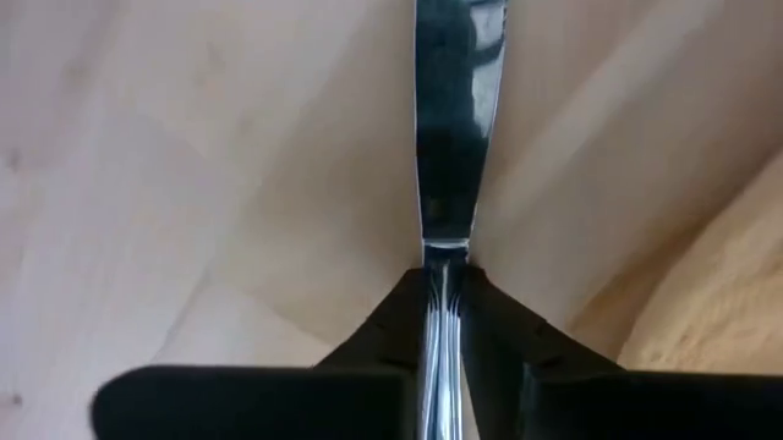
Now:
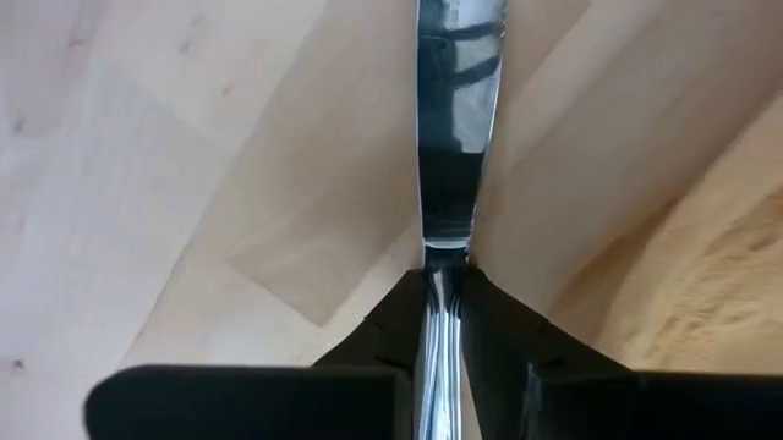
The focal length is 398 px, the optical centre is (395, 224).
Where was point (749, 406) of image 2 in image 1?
on the gripper
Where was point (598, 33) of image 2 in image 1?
[637, 52]
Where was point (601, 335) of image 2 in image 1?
[620, 355]
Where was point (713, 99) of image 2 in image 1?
[748, 123]
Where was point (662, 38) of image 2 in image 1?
[703, 59]
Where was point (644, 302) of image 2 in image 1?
[665, 324]
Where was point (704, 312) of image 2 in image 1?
[721, 331]
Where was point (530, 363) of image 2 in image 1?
on the gripper
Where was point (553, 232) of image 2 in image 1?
[575, 254]
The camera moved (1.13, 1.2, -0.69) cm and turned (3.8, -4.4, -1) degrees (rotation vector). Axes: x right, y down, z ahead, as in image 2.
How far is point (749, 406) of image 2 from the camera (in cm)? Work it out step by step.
Same point in image 1: it moves with the camera, so can't triangulate
Estimated depth ≈ 3.4 cm
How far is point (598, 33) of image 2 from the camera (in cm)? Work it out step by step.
Same point in image 1: (637, 52)
Lens distortion: small
With the camera's turn undone = (637, 52) rotated by (-3.8, 4.4, 1) degrees = (677, 79)
Disparity in x = 677 − 598 = 79 px
Pixels from centre = 677 − 395 = 282 px
Depth = (focal length × move right − pixels from centre × move ahead) / disparity = (398 × 1.13 − 282 × (-0.69)) / 79 = (449.74 − (-194.58)) / 79 = 644.32 / 79 = 8.2 cm
